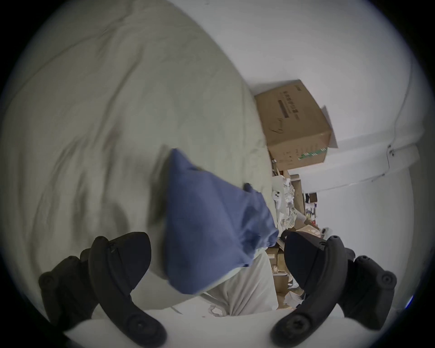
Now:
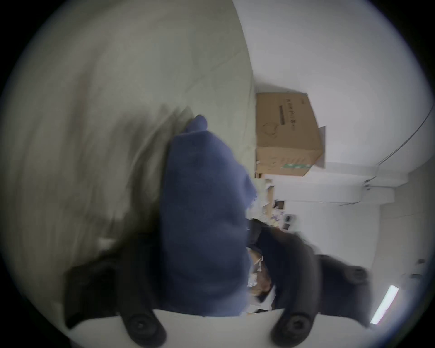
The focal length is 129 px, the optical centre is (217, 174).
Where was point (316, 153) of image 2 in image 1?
[326, 135]
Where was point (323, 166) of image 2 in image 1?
[337, 146]
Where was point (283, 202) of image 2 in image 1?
[315, 194]
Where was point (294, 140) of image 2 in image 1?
[301, 129]
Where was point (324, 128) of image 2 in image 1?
[325, 107]
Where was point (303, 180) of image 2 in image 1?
[325, 166]
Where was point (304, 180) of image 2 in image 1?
[326, 165]
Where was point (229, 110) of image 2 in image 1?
[219, 127]
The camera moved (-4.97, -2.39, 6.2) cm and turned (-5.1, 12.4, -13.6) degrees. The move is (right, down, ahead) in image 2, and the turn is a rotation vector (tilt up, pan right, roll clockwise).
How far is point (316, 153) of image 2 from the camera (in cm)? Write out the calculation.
Match in image 1: (326, 135)
Lens distortion: too large to triangulate
Depth: about 71.1 cm
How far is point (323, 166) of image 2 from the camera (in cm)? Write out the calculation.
Match in image 1: (337, 146)
Lens distortion: too large to triangulate
Depth: about 69.9 cm
